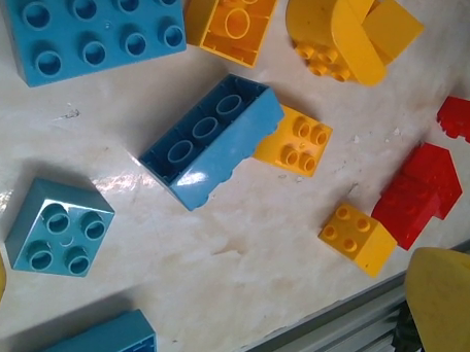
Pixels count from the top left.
A point further along the ray from the larger blue lego seen at (196, 154) past the small blue brick seen at (61, 223) lies on which side of the small blue brick seen at (61, 223), right or left?
[A] right
[B] left
B
If the photo were mistakenly rotated 180 degrees and then flipped left-to-right, which side of centre would the small blue brick seen at (61, 223) be on, left or right?
[A] right
[B] left
B
If you swept your eyes up from the bottom edge of the picture, which of the larger blue lego seen at (196, 154) or the small blue brick seen at (61, 223) would you come to first?
[A] the small blue brick
[B] the larger blue lego
A
